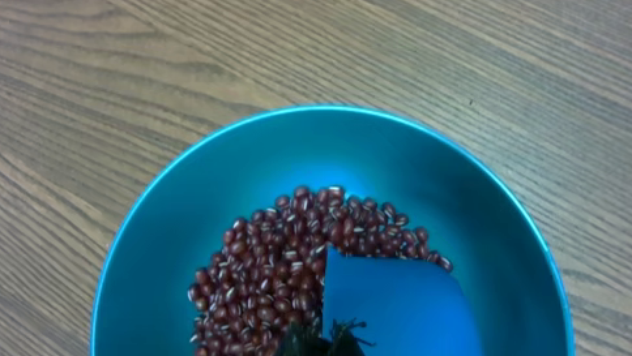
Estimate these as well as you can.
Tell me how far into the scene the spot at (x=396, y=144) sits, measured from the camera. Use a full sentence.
Along the camera's viewing axis, the spot at (x=396, y=144) is 16.2 cm out.
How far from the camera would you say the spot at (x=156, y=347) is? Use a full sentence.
As far as I can tell, the spot at (x=156, y=347) is 17.7 cm from the camera.
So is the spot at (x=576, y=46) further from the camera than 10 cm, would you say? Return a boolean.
true
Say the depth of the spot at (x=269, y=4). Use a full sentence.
The camera's distance to the spot at (x=269, y=4) comes out to 27.5 cm.
